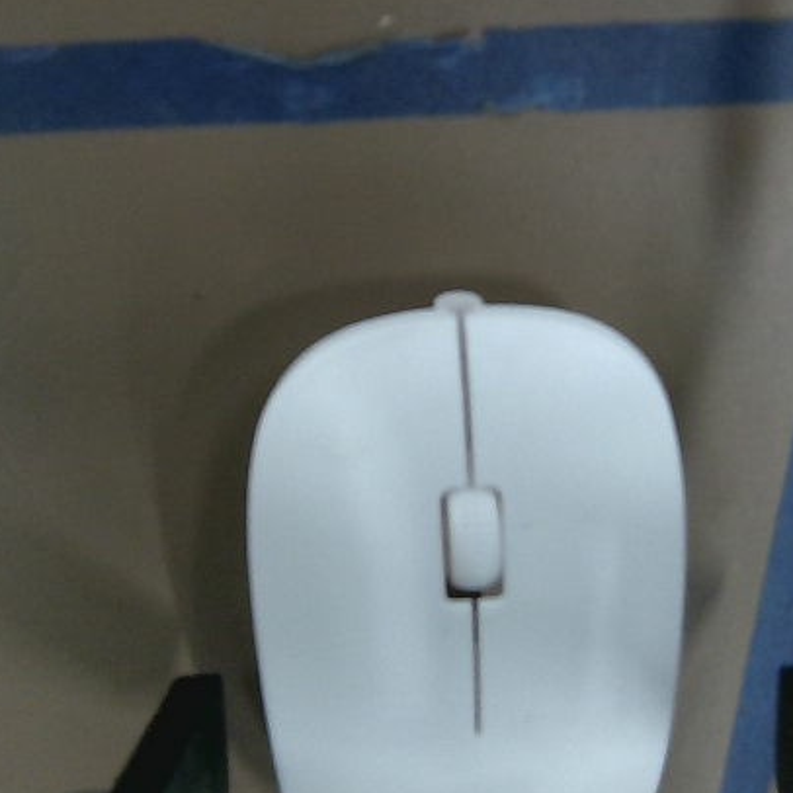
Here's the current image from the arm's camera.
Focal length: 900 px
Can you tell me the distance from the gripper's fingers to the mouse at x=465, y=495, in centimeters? Looks like 6.0 cm.
